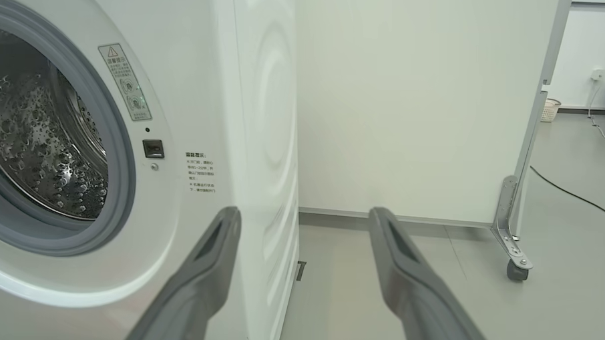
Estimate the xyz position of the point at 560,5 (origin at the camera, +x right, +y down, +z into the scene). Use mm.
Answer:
(574, -366, 780)

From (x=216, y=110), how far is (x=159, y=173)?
0.368ft

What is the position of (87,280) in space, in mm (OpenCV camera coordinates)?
(-317, 161, 447)

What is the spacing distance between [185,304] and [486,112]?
93.7 cm

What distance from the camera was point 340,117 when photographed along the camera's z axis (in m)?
0.919

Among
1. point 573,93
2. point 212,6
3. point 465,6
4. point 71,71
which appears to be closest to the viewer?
point 212,6

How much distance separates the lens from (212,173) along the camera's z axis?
34.7 cm

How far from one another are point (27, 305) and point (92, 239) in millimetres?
188

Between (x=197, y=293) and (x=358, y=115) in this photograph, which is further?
(x=358, y=115)

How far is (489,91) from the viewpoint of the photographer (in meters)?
0.837

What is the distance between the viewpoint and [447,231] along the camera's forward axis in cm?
108.6

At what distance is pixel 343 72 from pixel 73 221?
68.8 cm

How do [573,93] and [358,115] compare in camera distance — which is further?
[573,93]

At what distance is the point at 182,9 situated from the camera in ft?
0.998

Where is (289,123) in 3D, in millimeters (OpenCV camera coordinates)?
(-30, -91, 653)

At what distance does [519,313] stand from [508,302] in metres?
0.039

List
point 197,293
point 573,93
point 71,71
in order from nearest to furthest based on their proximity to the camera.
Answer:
point 197,293
point 71,71
point 573,93

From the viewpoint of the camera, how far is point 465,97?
85.1cm

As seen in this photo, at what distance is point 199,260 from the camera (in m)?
0.083

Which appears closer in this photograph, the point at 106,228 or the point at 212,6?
the point at 212,6

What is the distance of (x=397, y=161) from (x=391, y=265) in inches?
34.46

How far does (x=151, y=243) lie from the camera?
0.407 m

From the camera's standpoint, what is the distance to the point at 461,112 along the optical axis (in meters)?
0.864
